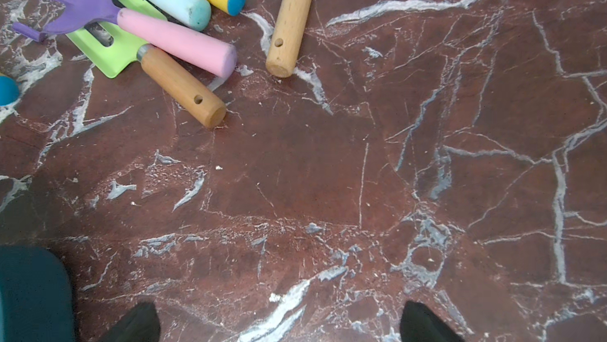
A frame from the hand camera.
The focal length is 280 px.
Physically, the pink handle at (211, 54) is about 0.108 meters in length.
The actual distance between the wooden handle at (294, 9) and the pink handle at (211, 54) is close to 0.073 meters.
